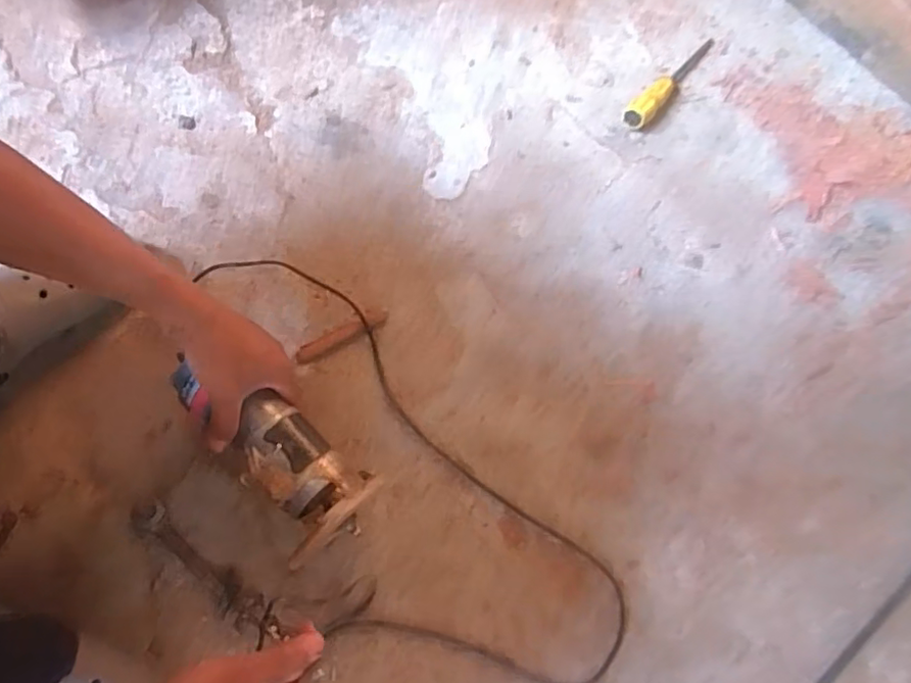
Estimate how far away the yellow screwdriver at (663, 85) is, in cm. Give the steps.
Edges: (626, 127), (713, 41)
Physical size across the view ~ 15.6 cm
Size in the image = sqrt((713 - 626)**2 + (127 - 41)**2) = 122 px
Focal length ~ 600 px
Depth = focal length * physical size / size in the image = 600 * 15.6 / 122 = 76.7 cm
